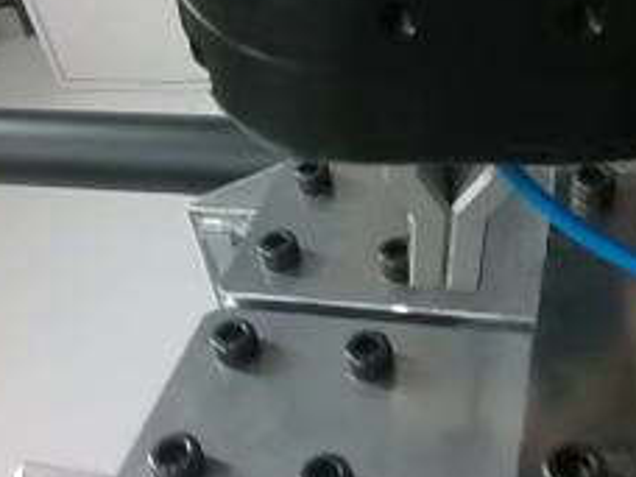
Report the depth value at the bolted plate @ column 439, row 411. Give it in centimetres.
16.3 centimeters

What is the true 3D distance from pixel column 1, row 157 to the bolted plate @ column 439, row 411 (centimetres)?
23.1 centimeters

Need depth of pixel column 581, row 202 from the camera. Give it in centimetres.
19.5 centimeters

How far is pixel column 68, row 255 from where the picture was taken (centimetres)?
150.0 centimeters

What's the range from the camera to pixel column 1, row 157 (centimetres)?
33.3 centimeters

i need the depth for pixel column 430, row 458
Give it in centimetres.
15.5 centimeters

